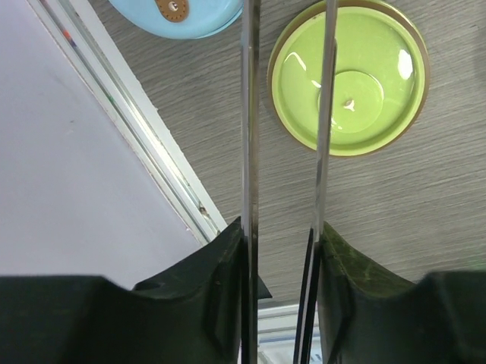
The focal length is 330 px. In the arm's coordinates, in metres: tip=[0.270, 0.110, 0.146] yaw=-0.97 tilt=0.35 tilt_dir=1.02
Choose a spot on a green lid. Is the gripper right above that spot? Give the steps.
Green lid: pixel (381, 67)
Going straight down, the gripper lands at: (305, 125)
Error right in the image: about 0.050 m
Error up in the image: about 0.045 m
Image right, in the arm's axes = (cos(yaw), sin(yaw)) = (cos(-0.97), sin(-0.97)) = (0.565, -0.825)
Image up, in the arm's axes = (-sin(yaw), cos(yaw)) = (0.825, 0.565)
Move = error right * image right + error up * image up = 0.050 * (0.565, -0.825) + 0.045 * (0.825, 0.565) = (0.065, -0.016) m
Target = tip + move = (0.270, 0.110) + (0.065, -0.016) = (0.335, 0.094) m
Distance to move = sqrt(0.065^2 + (-0.016)^2) = 0.067 m
Lined up (within 0.02 m)? 0.067 >= 0.02, so no
